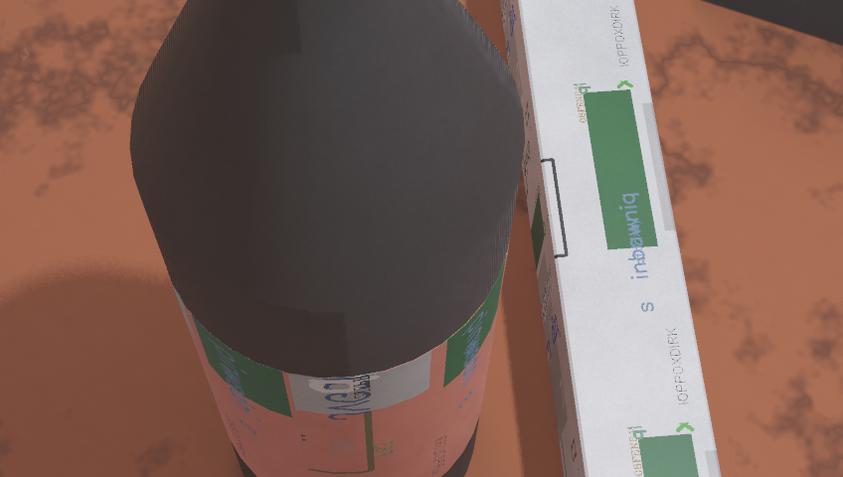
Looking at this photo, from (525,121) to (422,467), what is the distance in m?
0.140

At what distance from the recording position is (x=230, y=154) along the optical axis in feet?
0.762

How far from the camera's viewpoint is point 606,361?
0.400 meters

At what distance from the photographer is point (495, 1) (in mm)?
504

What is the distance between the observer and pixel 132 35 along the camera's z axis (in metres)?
0.496

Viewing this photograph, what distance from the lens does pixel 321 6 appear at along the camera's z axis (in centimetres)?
20.4

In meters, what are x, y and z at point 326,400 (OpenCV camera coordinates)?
(-0.020, 0.035, 0.297)

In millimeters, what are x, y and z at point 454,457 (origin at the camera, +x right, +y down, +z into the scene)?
(9, 61, 384)

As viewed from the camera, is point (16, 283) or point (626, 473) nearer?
point (626, 473)

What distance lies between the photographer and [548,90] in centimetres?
43.8

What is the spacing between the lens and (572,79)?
1.444ft

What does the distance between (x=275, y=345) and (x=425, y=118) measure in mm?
63

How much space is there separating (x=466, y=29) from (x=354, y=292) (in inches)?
2.00

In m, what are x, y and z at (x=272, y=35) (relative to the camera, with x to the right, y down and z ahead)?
(-0.023, -0.031, 0.212)

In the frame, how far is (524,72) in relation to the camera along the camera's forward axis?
45.1 cm

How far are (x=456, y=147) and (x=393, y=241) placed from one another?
0.065ft

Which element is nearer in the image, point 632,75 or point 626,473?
point 626,473

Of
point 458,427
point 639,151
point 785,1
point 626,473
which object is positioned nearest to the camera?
point 458,427

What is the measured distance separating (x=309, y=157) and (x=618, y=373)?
19.3cm

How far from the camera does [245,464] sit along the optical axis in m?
0.392

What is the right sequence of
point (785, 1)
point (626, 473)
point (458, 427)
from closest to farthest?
1. point (458, 427)
2. point (626, 473)
3. point (785, 1)

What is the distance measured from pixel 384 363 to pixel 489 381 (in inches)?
6.52

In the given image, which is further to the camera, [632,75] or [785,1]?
[785,1]
